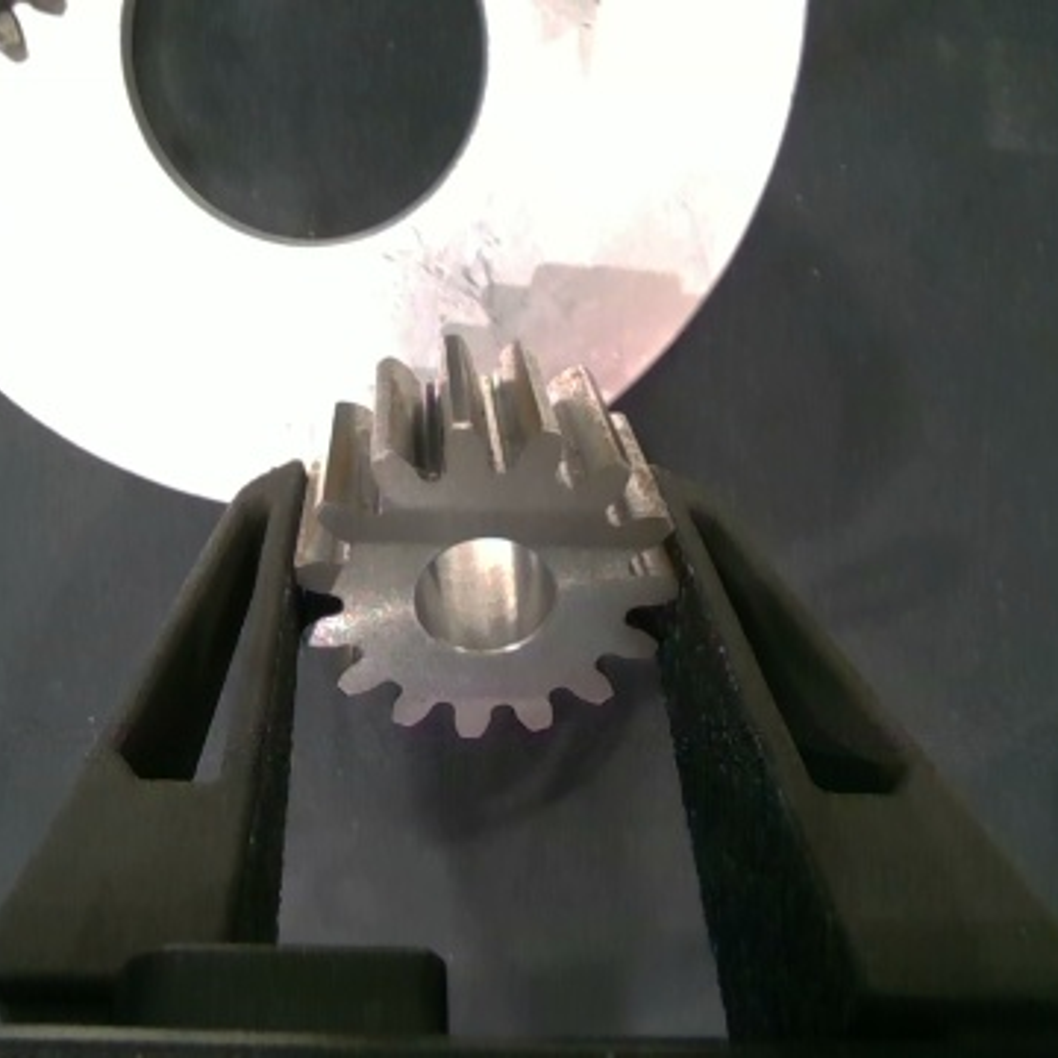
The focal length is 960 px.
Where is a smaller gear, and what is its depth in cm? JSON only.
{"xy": [483, 574], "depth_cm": 11.2}
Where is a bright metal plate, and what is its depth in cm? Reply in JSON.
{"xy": [39, 265], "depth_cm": 14.8}
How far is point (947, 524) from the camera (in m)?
0.181
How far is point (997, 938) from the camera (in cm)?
6.7
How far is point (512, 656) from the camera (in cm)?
11.0
